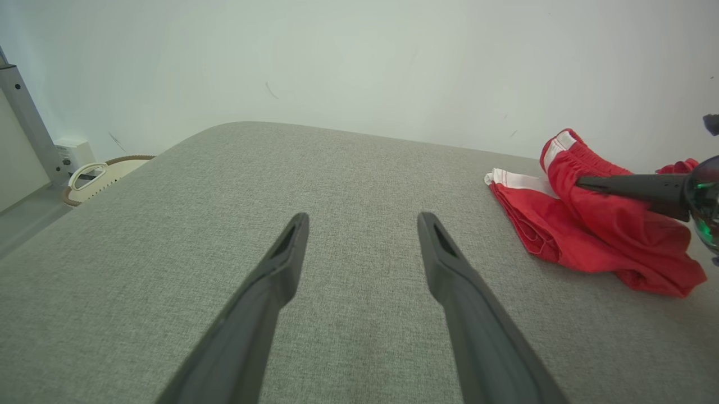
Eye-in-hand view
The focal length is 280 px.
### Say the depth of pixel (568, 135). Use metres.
0.276 m

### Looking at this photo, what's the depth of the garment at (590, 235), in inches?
9.2 in

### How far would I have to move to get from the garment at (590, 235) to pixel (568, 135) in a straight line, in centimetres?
10.8 cm

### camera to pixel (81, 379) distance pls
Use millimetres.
140 mm

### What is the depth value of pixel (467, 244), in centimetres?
24.2 cm

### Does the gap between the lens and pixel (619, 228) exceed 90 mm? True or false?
true

